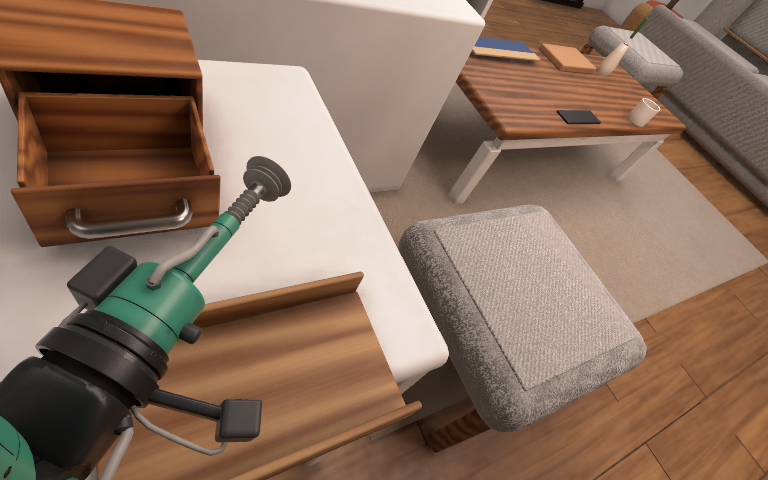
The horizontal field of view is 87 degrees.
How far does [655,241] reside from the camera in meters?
2.110

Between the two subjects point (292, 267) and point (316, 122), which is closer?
point (292, 267)

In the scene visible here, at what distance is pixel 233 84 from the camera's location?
62.6 centimetres

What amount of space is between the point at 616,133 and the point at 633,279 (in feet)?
2.184

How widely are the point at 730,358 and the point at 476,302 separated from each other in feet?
5.249

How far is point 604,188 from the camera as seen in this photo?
225.9 cm

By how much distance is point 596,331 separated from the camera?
990 millimetres

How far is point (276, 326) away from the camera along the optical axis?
1.363ft

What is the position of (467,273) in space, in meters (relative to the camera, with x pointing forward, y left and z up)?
(0.962, -0.199, -0.080)

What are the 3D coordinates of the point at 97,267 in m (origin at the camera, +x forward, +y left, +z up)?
(0.260, 0.184, -0.018)

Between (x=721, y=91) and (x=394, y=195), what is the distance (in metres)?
2.723

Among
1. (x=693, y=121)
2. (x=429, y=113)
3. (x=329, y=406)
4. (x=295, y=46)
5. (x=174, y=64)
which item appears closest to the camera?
(x=329, y=406)

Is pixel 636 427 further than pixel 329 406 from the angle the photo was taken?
Yes

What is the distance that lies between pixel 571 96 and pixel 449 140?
57.1 cm

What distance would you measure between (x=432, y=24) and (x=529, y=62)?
971 mm

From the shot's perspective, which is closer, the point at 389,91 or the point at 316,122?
the point at 316,122

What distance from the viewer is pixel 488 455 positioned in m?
1.157

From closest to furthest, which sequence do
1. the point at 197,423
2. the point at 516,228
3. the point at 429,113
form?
the point at 197,423 < the point at 516,228 < the point at 429,113

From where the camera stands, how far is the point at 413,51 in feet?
3.711

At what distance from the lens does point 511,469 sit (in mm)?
1156

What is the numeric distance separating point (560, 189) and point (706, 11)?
8.844ft

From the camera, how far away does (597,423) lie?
4.405 feet

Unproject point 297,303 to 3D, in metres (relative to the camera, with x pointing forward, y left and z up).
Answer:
(0.437, 0.093, -0.069)
